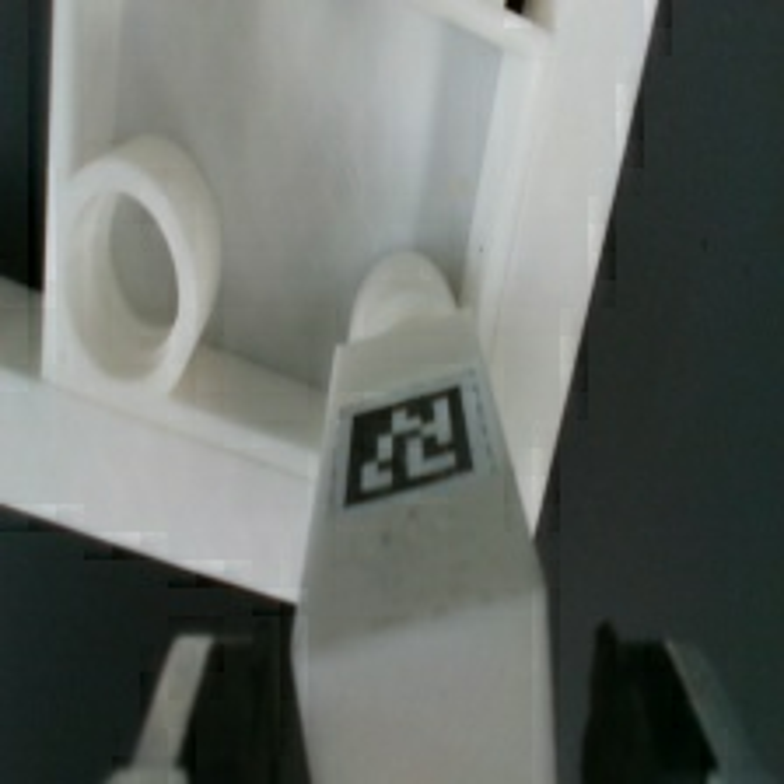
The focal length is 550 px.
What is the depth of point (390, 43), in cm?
14.3
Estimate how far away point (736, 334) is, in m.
0.168
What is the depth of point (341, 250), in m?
0.152
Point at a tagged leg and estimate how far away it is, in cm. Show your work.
Position in the image: (421, 526)
Endpoints: (313, 530), (526, 530)
Span in the image = 526 - 313 = 213 px
True span ≈ 3.0 cm
Distance from the camera = focal length · true span / span in the image = 550 · 3.0 / 213 = 7.7 cm
